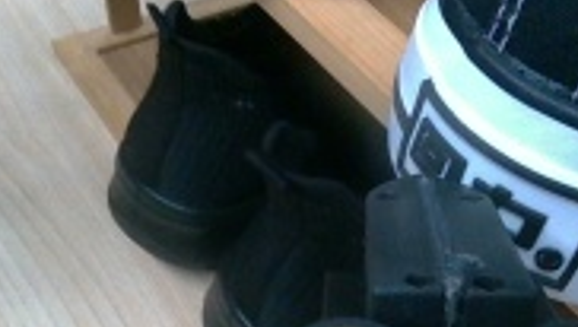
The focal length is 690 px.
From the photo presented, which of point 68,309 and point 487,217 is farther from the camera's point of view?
point 68,309

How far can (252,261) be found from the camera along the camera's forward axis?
270 millimetres

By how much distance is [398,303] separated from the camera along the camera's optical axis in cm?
8.1

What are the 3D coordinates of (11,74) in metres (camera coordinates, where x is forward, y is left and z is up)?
(0.439, 0.167, 0.053)

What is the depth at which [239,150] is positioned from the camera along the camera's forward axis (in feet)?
0.968

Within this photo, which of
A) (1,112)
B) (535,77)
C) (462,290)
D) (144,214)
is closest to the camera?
(462,290)

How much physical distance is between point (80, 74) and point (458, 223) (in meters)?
0.368

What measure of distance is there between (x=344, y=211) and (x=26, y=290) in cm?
18.6

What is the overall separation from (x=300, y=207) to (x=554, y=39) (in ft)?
0.401

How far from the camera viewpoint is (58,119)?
1.365 ft

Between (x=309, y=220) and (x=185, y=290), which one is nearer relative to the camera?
(x=309, y=220)

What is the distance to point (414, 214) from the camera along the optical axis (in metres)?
0.104

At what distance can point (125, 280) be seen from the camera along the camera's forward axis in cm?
34.5

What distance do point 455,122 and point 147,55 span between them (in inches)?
14.11

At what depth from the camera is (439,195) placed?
11.4 cm

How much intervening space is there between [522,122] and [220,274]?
189 millimetres

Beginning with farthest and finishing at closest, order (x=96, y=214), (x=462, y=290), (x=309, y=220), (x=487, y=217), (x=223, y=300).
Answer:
1. (x=96, y=214)
2. (x=223, y=300)
3. (x=309, y=220)
4. (x=487, y=217)
5. (x=462, y=290)

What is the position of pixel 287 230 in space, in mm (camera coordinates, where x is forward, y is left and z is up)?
(246, 0, -24)

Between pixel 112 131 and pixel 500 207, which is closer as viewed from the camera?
pixel 500 207

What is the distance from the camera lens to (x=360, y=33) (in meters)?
0.180

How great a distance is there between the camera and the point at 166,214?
312 mm

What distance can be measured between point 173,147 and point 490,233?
21.9 centimetres

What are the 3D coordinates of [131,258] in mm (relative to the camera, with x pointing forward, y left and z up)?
(354, 78, -49)
